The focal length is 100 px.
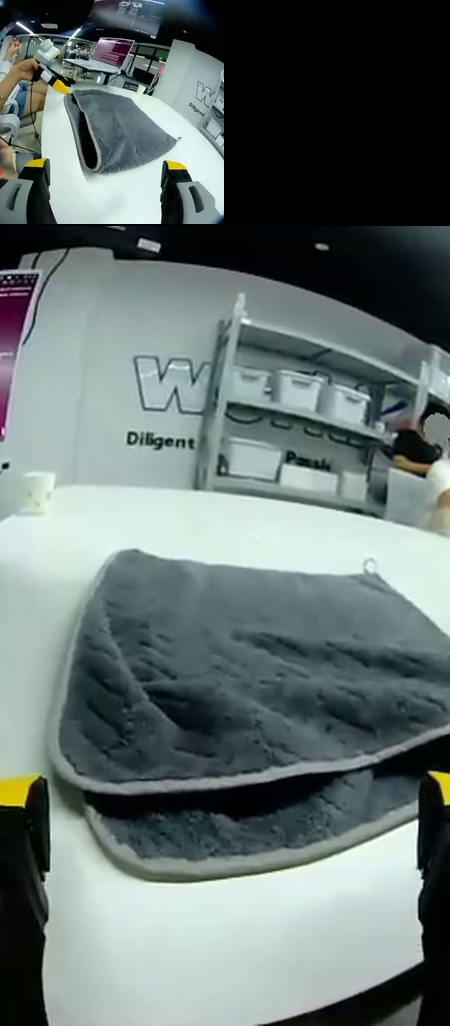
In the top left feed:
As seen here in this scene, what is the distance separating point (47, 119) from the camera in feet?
0.70

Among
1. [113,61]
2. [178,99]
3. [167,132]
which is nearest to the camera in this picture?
[167,132]

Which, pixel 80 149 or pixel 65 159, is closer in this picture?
pixel 65 159

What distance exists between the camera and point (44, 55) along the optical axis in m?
0.20

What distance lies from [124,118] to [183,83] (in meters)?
2.68

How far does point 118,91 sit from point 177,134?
473mm

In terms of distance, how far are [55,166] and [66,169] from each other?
0.02 m

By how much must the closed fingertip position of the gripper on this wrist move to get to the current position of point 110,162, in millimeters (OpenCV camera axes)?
(0, 20, 17)

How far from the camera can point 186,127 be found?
59.6 cm

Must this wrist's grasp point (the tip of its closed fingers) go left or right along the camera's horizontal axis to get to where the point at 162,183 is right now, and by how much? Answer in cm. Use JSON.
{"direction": "right", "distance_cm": 5.5}

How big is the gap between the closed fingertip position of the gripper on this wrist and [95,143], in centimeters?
4.2

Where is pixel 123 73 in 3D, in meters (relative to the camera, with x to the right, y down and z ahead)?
(0.346, -1.061, 2.599)

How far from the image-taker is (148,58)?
3.43 m

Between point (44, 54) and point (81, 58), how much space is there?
4492 millimetres

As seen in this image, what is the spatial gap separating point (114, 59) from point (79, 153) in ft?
2.00

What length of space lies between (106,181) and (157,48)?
425.0 centimetres

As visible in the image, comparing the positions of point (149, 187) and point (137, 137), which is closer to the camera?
point (149, 187)

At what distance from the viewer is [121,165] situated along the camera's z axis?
167 millimetres

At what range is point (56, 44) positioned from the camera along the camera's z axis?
3962 mm

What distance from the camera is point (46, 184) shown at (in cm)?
5.7

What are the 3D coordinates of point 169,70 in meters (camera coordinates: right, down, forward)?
(1.623, -1.161, 2.253)

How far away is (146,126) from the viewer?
356 millimetres

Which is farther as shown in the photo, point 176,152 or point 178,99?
point 178,99

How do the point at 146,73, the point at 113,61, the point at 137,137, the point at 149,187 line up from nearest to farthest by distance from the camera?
the point at 149,187 < the point at 137,137 < the point at 113,61 < the point at 146,73

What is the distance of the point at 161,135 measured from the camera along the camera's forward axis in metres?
0.34

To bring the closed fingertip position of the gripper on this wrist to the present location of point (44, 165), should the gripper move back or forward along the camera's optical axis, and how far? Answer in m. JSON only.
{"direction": "back", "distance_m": 0.054}

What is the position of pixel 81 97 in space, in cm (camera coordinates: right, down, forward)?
(-10.3, -5.1, 32.0)
